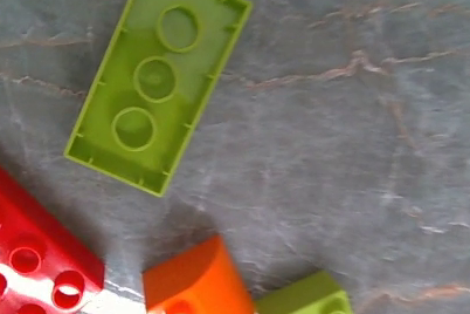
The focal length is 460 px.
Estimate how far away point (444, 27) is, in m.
0.16
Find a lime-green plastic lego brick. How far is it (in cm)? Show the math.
Location: (180, 24)
Edge pixels: (108, 49), (210, 94)
Size in pixels = √((210 − 108)² + (94 − 49)²) = 111 px
Actual size ≈ 3.2 cm
Depth = focal length × actual size / size in pixels = 460 × 3.2 / 111 = 13.3 cm
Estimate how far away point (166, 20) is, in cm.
13.3
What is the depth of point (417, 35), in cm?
16.2
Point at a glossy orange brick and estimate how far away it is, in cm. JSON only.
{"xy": [199, 302], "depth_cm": 14.2}
